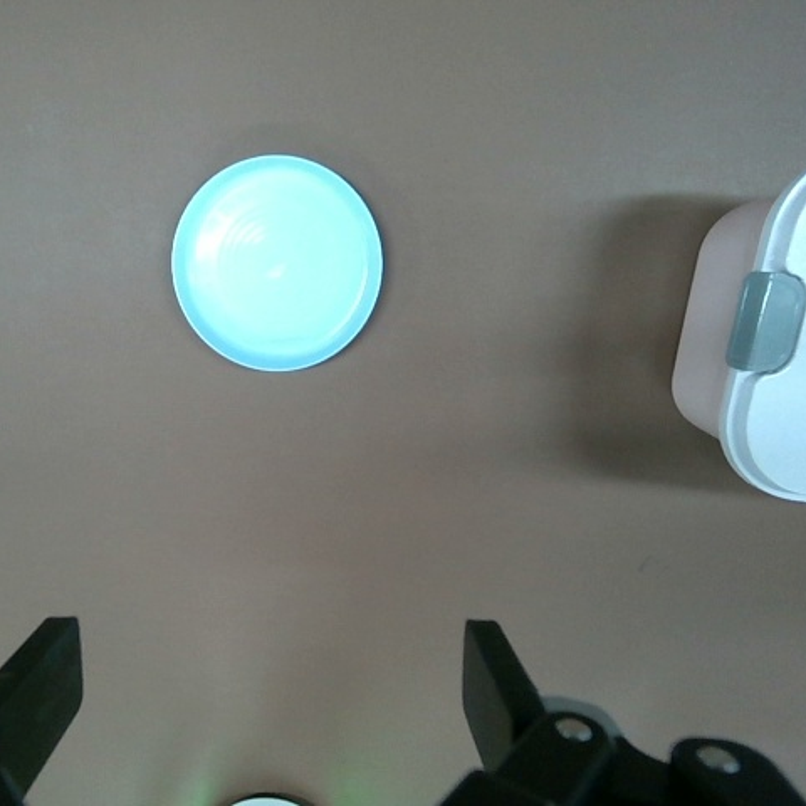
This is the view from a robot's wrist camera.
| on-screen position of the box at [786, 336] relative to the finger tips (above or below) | above |
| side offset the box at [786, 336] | 32.0 cm to the right |
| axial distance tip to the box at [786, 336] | 26.6 cm |
